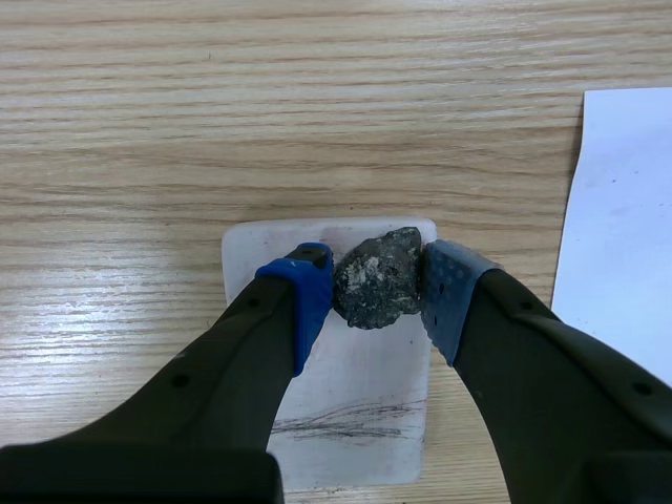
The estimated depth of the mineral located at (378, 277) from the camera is 0.130 metres.
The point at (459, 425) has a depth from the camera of 0.161 metres.
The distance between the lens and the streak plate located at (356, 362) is 0.135 metres.
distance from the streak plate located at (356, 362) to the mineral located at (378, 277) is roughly 0.029 metres
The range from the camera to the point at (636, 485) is 0.047 metres.
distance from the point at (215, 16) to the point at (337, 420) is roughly 0.130 metres
